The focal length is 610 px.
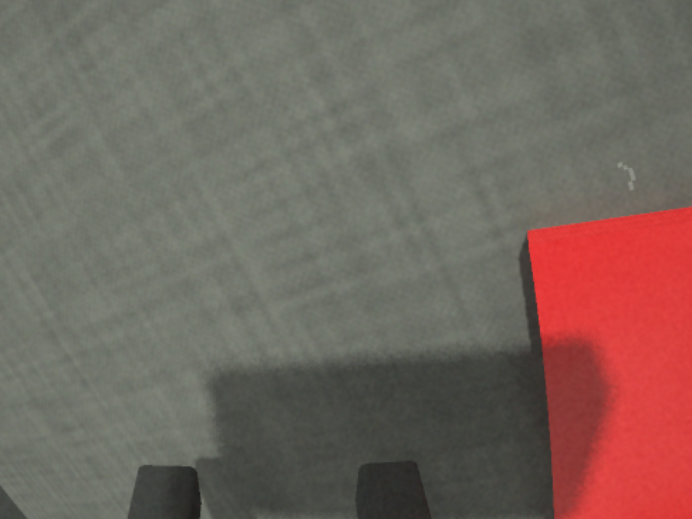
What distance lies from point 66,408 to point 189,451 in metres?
0.031

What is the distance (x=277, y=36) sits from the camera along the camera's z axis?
2.92 inches

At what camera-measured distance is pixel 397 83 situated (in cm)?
7.3

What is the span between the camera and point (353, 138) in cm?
7.8

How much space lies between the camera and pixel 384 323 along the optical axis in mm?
89

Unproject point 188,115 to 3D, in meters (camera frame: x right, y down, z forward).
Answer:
(-0.022, -0.020, 0.082)

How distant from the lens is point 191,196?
8.8 centimetres

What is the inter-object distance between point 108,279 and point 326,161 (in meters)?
0.046

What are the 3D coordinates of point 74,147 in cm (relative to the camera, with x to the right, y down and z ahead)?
(-4.3, -1.8, 8.9)

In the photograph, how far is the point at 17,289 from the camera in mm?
107

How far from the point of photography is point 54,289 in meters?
0.104

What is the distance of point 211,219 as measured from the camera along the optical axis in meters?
0.089

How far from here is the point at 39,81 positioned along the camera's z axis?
0.086 metres

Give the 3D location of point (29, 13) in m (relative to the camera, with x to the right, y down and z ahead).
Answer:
(-0.049, -0.039, 0.081)
